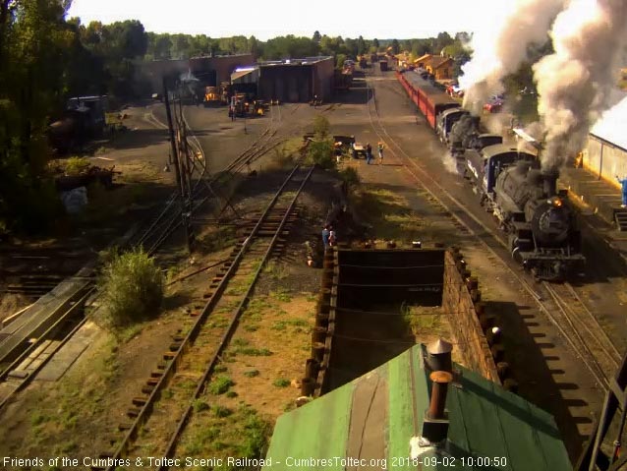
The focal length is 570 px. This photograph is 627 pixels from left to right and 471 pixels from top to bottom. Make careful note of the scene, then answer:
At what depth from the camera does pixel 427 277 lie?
15.0 m

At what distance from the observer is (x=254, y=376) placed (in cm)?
1072

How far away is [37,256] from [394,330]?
12.8m

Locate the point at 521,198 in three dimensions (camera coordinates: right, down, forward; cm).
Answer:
(630, -113, 1742)

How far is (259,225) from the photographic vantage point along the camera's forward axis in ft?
63.7

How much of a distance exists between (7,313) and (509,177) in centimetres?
1581

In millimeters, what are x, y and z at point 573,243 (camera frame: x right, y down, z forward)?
(7275, 220, 16078)

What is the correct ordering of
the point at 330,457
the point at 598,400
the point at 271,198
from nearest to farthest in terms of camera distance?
the point at 330,457 → the point at 598,400 → the point at 271,198

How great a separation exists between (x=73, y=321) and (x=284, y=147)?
71.7ft

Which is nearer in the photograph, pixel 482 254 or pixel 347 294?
pixel 347 294

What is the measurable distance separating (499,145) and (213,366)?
15.9 meters

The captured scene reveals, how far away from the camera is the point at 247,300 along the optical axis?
14.1 metres

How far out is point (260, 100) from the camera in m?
58.7

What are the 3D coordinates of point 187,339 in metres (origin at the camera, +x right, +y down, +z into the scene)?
(-2.63, 2.17, 11.95)

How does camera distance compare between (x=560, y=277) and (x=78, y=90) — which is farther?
(x=78, y=90)

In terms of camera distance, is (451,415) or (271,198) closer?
(451,415)

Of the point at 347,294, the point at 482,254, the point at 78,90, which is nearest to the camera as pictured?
the point at 347,294

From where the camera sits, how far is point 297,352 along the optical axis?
458 inches

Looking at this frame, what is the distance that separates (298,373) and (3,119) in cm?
1629

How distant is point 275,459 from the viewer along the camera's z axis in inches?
190

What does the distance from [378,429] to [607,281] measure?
44.9ft

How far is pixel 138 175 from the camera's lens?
30156mm

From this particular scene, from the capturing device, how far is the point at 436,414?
3.85 metres
